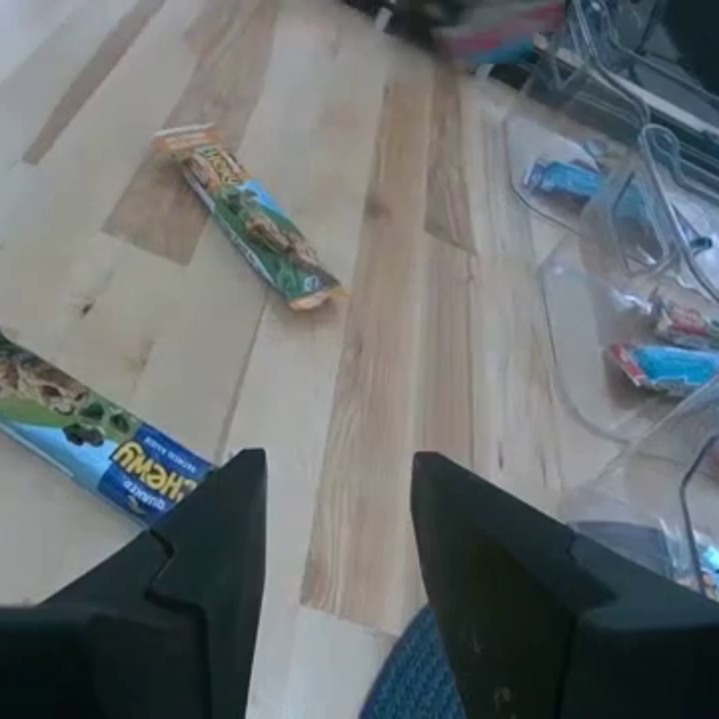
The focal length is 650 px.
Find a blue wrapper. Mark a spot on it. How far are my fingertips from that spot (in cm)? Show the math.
Where the fingertips would meet: at (342, 476), depth ≈ 10.9 cm
Blue wrapper: at (120, 458), depth ≈ 23.9 cm
Ahead = object depth − fingertip depth = 23.9 − 10.9 = 13.0 cm
Right of the fingertips ≈ -6.9 cm
Down from the fingertips ≈ 1.6 cm
Straight-line distance = √(ahead² + right² + down²) = √(13.0² + (-6.9)² + 1.6²) = 14.8 cm
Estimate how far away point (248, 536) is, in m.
0.081
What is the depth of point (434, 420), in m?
0.331
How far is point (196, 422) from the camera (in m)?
0.278
